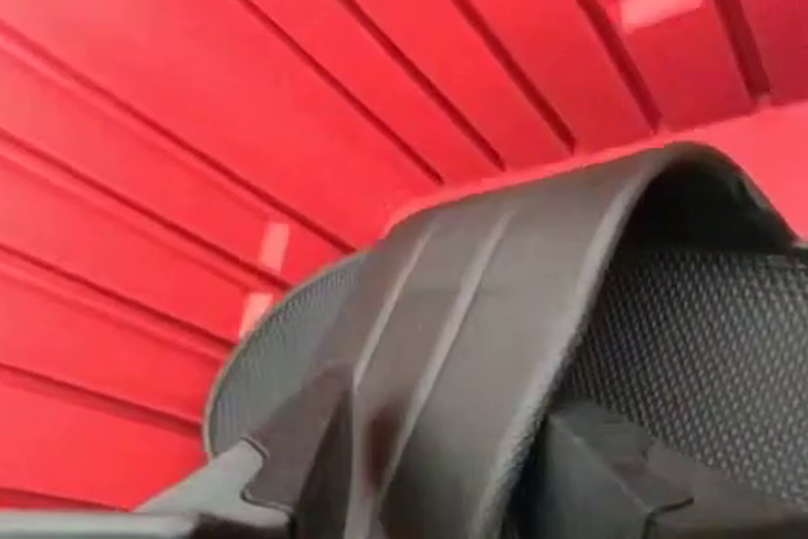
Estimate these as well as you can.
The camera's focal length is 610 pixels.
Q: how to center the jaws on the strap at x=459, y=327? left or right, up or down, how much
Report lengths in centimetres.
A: right by 0.6 centimeters, then up by 1.3 centimeters
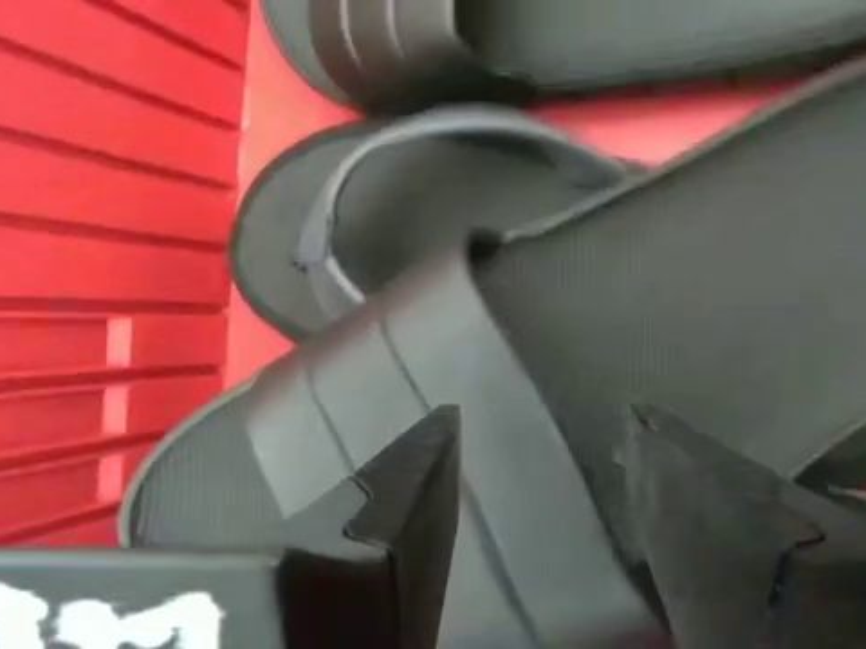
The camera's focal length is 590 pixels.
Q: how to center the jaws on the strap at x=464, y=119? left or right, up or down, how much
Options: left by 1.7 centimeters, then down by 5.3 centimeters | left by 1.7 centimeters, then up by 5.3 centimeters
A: left by 1.7 centimeters, then up by 5.3 centimeters
